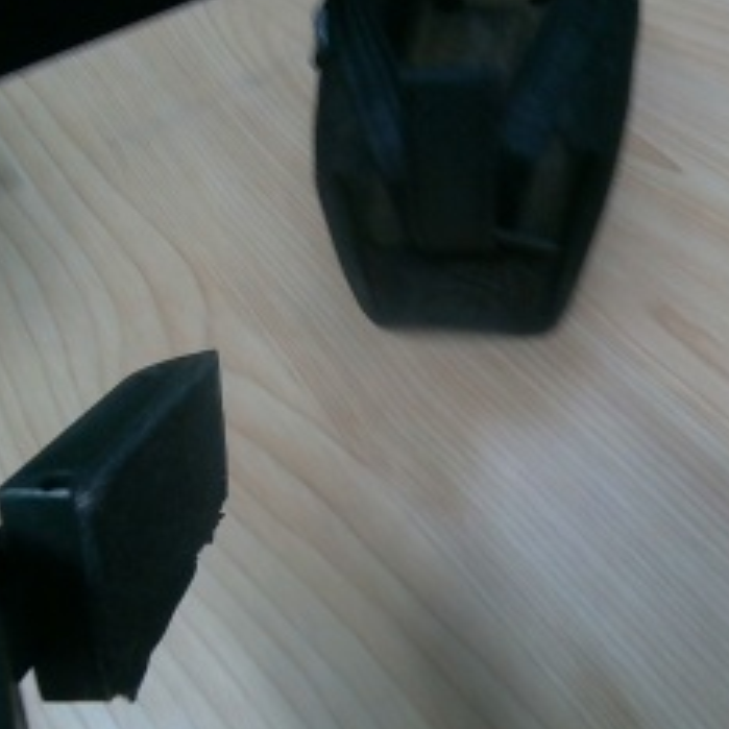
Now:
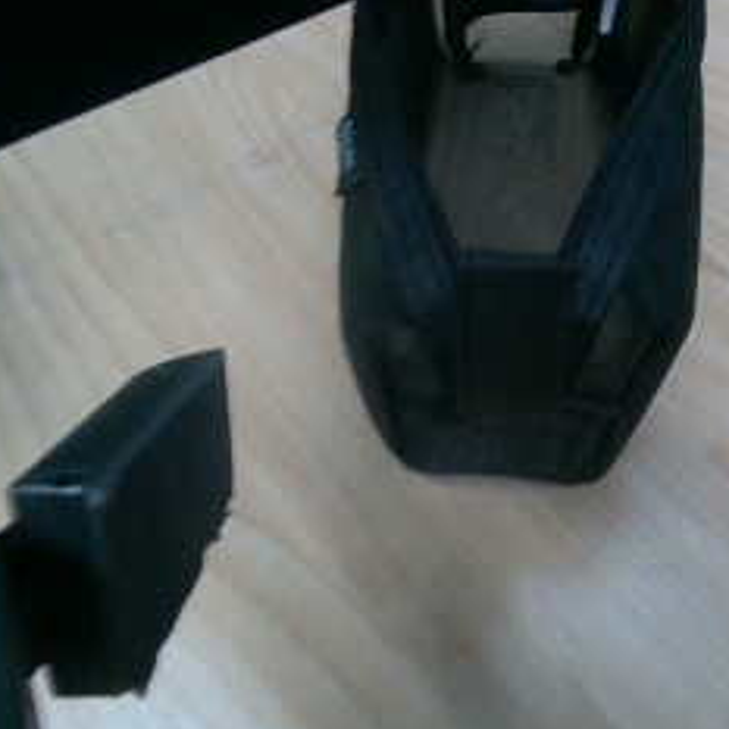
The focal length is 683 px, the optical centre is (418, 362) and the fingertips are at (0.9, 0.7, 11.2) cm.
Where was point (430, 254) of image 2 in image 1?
[389, 102]
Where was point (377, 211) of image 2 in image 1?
[344, 67]
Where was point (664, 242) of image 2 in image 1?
[595, 84]
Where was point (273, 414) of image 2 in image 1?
[261, 286]
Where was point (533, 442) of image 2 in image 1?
[486, 291]
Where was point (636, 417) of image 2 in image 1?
[578, 260]
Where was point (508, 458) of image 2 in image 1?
[465, 309]
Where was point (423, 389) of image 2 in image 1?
[387, 233]
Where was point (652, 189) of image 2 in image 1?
[584, 44]
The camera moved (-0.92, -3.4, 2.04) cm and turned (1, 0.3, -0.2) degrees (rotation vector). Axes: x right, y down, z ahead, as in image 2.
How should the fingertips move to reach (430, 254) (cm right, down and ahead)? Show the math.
Match in image 1: (389, 102)
Lens distortion: small
With the camera's turn undone = (389, 102) rotated by (-1, -0.3, 0.2) degrees = (386, 115)
Shift in y = 115 - 254 = -139 px
Pixels from centre = 115 - 362 = -247 px
Depth = (focal length · move down - pixels from centre · move ahead) / shift = (683 · (-3.4) - (-247) · 2.04) / (-139) = (-2322.2 - (-503.88)) / (-139) = -1818.32 / (-139) = 13.1 cm
Right of the camera = (x - centre x) · depth / focal length = (430 - 418) · 13.1 / 683 = 0.2 cm
Down from the camera = (y - centre y) · depth / focal length = (254 - 362) · 13.1 / 683 = -2.1 cm
From the fingertips = (right, down, depth) - fingertips = (0.2, -2.1, 13.1) - (0.9, 0.7, 11.2) = (-0.7, -2.8, 1.9) cm
Would the fingertips close on that exact spot? no
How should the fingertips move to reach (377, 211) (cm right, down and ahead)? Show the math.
Match in image 1: (344, 67)
Lens distortion: small
With the camera's turn undone = (344, 67) rotated by (-1, -0.3, 0.2) degrees = (342, 81)
Shift in y = 81 - 211 = -130 px
Pixels from centre = 81 - 362 = -281 px
Depth = (focal length · move down - pixels from centre · move ahead) / shift = (683 · (-3.4) - (-281) · 2.04) / (-130) = (-2322.2 - (-573.24)) / (-130) = -1748.96 / (-130) = 13.5 cm
Right of the camera = (x - centre x) · depth / focal length = (377 - 418) · 13.5 / 683 = -0.8 cm
Down from the camera = (y - centre y) · depth / focal length = (211 - 362) · 13.5 / 683 = -3.0 cm
From the fingertips = (right, down, depth) - fingertips = (-0.8, -3.0, 13.5) - (0.9, 0.7, 11.2) = (-1.7, -3.7, 2.3) cm
Would the fingertips close on that exact spot? no
